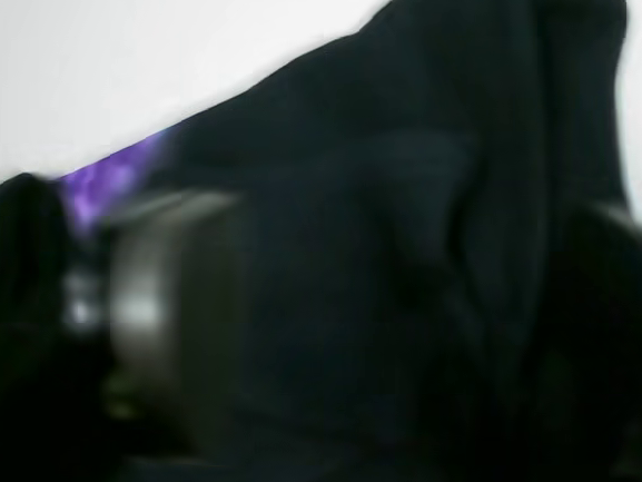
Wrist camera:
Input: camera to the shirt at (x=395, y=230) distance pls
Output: 23.0 cm
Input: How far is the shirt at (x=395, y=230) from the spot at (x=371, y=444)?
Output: 8.2 cm
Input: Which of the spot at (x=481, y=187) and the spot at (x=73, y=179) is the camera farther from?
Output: the spot at (x=73, y=179)
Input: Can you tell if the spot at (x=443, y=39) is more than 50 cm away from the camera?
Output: no
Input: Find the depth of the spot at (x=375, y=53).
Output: 24.9 cm
